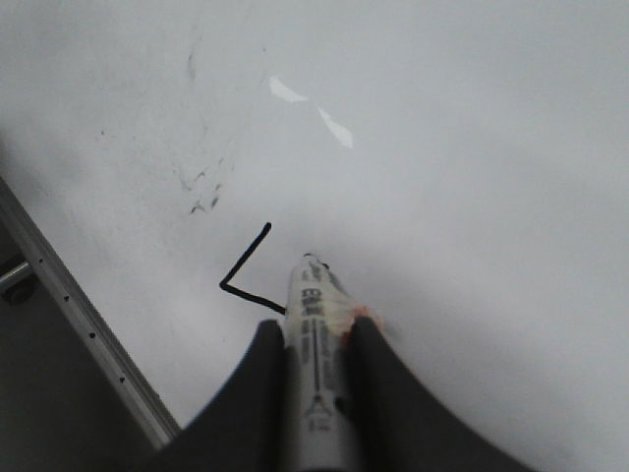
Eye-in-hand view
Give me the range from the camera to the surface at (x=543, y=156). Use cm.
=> 15.1 cm
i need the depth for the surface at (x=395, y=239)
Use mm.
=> 177 mm
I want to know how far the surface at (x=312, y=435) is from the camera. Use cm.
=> 8.4 cm
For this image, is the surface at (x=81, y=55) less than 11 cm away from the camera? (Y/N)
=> N
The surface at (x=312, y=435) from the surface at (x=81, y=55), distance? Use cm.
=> 26.4 cm
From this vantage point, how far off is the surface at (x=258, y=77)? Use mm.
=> 207 mm
